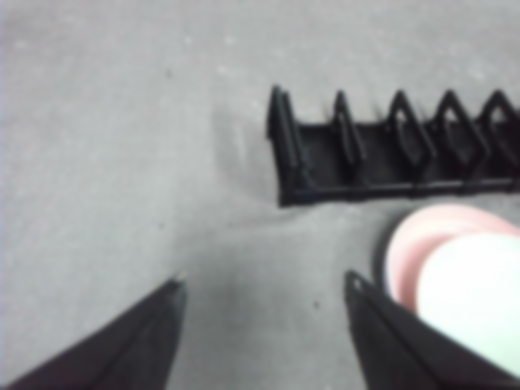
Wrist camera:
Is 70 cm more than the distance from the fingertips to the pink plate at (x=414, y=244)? Yes.
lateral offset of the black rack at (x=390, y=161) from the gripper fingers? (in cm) right: 15.5
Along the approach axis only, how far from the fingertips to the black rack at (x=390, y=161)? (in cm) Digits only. 34.5
